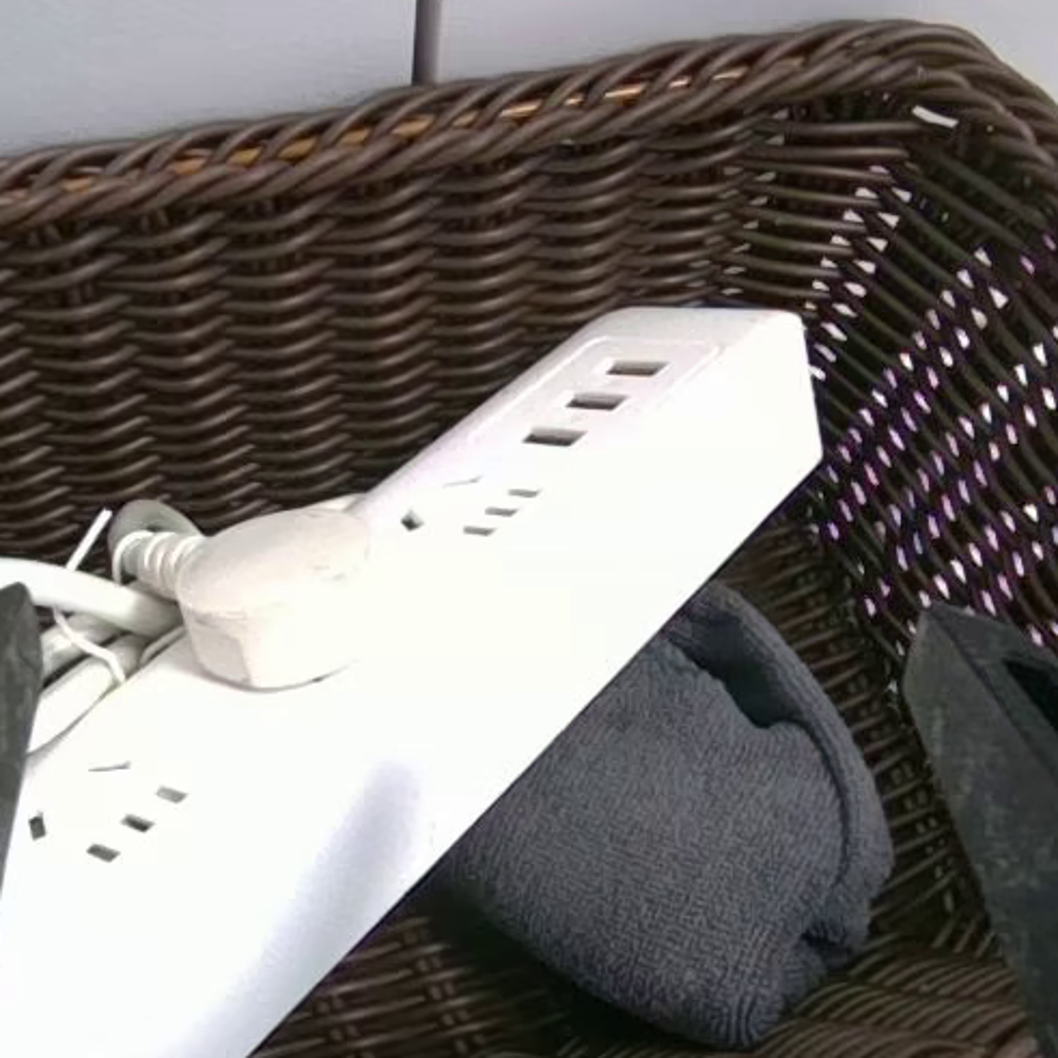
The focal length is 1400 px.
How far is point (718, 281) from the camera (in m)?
0.299
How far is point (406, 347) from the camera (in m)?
0.294
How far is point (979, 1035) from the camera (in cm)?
20.4
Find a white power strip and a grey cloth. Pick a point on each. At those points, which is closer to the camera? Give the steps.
White power strip: at (235, 811), depth ≈ 18.8 cm
Grey cloth: at (675, 860), depth ≈ 23.9 cm
Compare the depths: 18.8 < 23.9
Answer: white power strip
